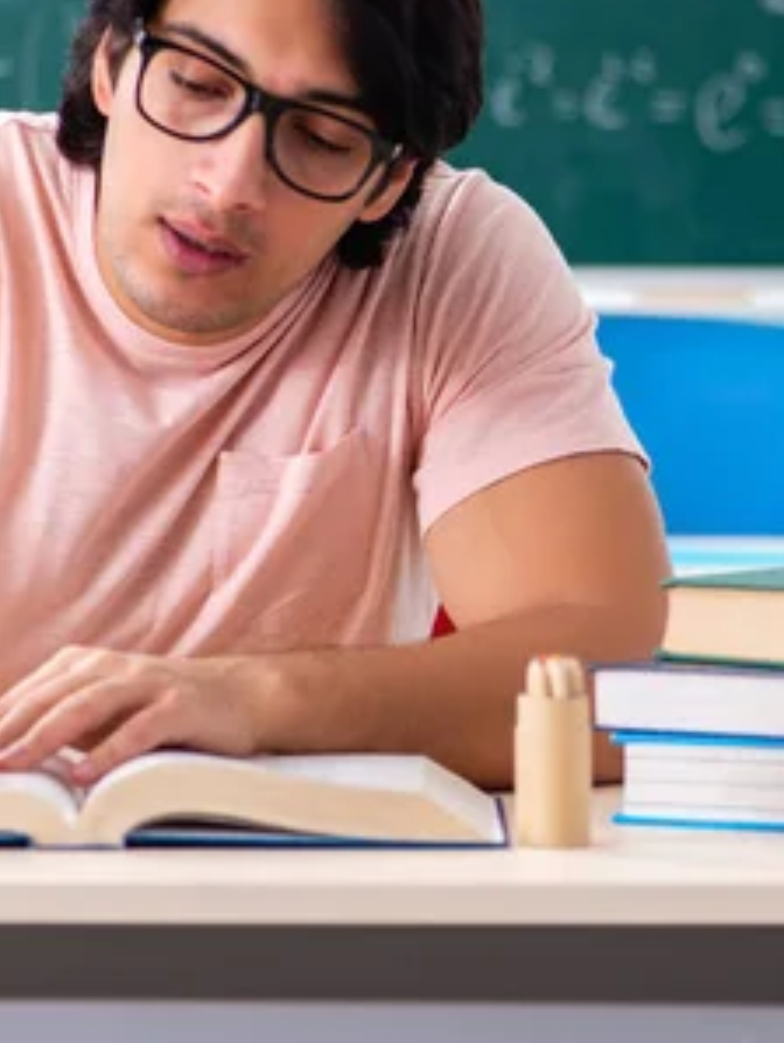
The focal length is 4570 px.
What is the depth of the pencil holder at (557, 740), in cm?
212.6
